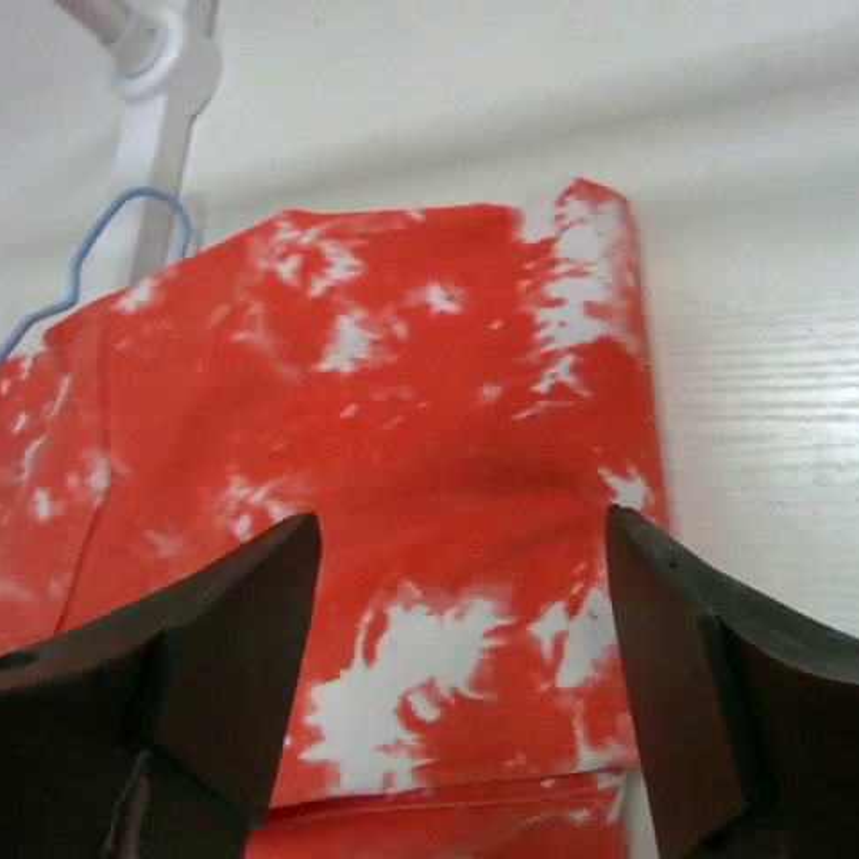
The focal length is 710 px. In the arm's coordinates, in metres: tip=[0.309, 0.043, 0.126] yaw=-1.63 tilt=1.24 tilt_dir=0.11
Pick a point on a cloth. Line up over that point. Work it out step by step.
Cloth: pixel (412, 412)
Where the gripper would land: (573, 567)
Error right in the picture ≈ -0.051 m
Error up in the picture ≈ 0.055 m
Picture right, in the arm's axes = (cos(yaw), sin(yaw)) = (cos(-1.63), sin(-1.63)) = (-0.059, -0.998)
Picture up, in the arm's axes = (-sin(yaw), cos(yaw)) = (0.998, -0.059)
Move = error right × picture right + error up × picture up = -0.051 × (-0.059, -0.998) + 0.055 × (0.998, -0.059) = (0.058, 0.048) m
Target = tip + move = (0.309, 0.043) + (0.058, 0.048) = (0.367, 0.091) m
Length of the move = √(0.058² + 0.048²) = 0.075 m
Lined up to begin with (within 0.02 m)? 0.075 ≥ 0.02, so no
